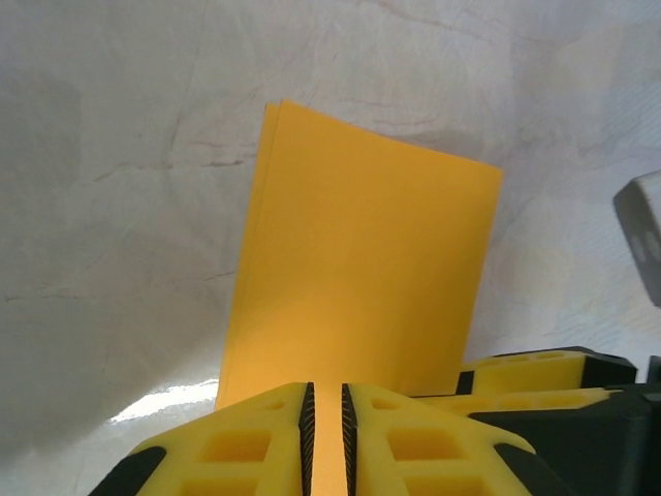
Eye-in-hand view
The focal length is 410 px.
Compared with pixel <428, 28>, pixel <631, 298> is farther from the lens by 20.9cm.
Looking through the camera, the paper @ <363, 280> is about 12.9cm away.
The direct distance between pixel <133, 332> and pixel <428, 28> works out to 12.2cm.
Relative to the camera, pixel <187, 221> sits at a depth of 9.3cm.
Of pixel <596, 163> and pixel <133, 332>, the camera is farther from pixel <596, 163>.
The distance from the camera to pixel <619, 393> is 10.5cm.
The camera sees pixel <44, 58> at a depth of 7.1cm.
